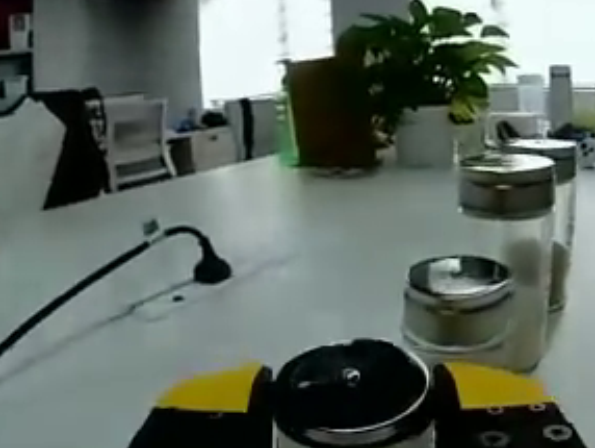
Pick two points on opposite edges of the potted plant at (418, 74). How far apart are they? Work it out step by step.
Real size ~ 33.4 cm
Endpoints: (350, 29), (476, 113)
Size in the image = sqrt((476 - 350)**2 + (113 - 29)**2) = 151 px
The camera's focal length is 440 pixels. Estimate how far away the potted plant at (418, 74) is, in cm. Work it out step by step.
Depth = focal length * real size / size in the image = 440 * 33.4 / 151 = 97.3 cm
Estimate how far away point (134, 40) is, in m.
4.71
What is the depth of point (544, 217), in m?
0.21
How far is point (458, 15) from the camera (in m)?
0.88
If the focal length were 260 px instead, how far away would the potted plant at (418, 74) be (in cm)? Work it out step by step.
Depth = focal length * real size / size in the image = 260 * 33.4 / 151 = 57.5 cm
